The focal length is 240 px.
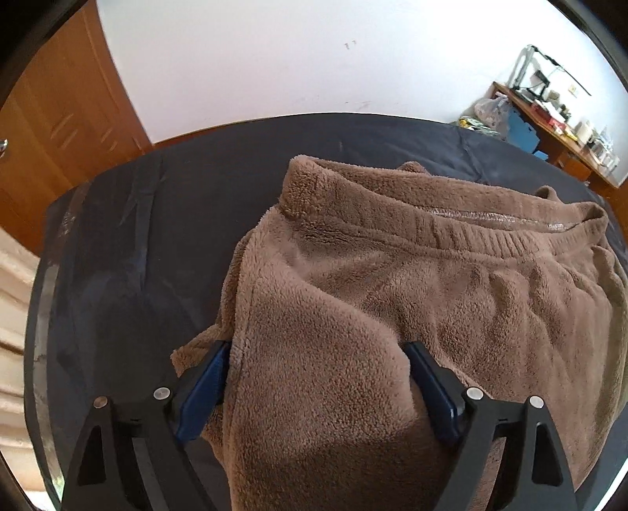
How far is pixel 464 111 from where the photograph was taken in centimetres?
105.9

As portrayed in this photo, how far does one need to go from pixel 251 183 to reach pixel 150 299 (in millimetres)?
143

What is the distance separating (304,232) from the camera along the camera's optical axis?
0.15m

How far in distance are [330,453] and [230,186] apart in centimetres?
22.7

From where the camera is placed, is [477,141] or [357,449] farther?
[477,141]

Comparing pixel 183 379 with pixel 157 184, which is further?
pixel 157 184

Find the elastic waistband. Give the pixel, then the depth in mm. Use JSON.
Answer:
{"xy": [451, 235], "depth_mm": 140}

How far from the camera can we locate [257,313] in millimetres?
104

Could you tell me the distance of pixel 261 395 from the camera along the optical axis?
84 mm

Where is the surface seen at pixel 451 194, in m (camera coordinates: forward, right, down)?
(0.147, 0.098, -0.054)

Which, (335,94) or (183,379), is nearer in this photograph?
(183,379)

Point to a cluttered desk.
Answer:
[549,125]

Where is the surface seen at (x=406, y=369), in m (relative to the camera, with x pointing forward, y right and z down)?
(0.087, 0.037, 0.040)

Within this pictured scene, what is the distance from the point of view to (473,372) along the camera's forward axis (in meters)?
0.10

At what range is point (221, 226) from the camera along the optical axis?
0.651 feet

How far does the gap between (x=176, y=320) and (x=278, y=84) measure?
1318 mm

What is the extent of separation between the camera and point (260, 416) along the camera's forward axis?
78mm

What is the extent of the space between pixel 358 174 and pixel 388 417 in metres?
0.14

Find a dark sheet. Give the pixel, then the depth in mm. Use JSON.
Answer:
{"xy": [137, 243], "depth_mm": 196}

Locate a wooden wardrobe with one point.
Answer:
[59,117]

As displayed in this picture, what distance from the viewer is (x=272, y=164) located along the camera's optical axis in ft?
0.74
